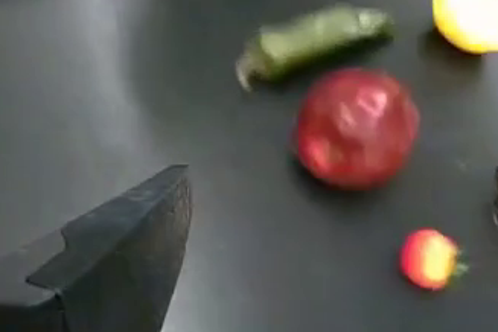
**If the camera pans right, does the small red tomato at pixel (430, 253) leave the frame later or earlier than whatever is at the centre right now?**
later

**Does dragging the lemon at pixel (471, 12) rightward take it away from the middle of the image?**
yes

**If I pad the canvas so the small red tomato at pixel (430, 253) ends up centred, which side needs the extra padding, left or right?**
right

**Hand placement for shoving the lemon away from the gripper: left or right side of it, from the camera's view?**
left

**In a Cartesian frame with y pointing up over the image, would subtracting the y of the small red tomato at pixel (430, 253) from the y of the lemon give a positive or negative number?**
positive

